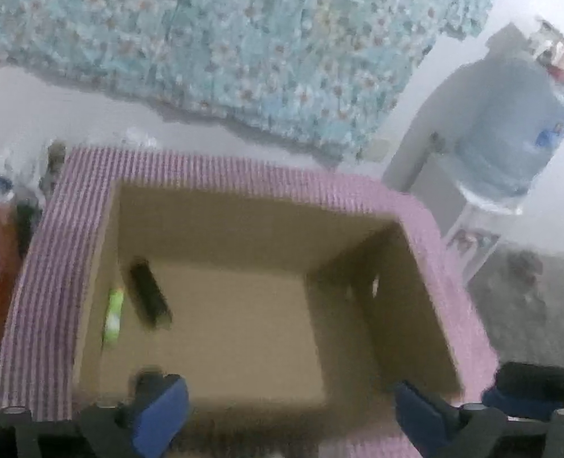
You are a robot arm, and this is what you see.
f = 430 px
The spot at (42, 95) lies at roughly 0.90 m from the camera.
The scene depth at the spot at (83, 122) is 0.98 m.
Seen from the camera, the spot at (220, 69) lies further off than the spot at (329, 424) by about 0.64 m.
The depth of the spot at (65, 403) is 0.31 m.
The spot at (278, 318) sits 0.45 m from the camera.
As far as I can tell, the spot at (155, 363) is 0.36 m from the camera.
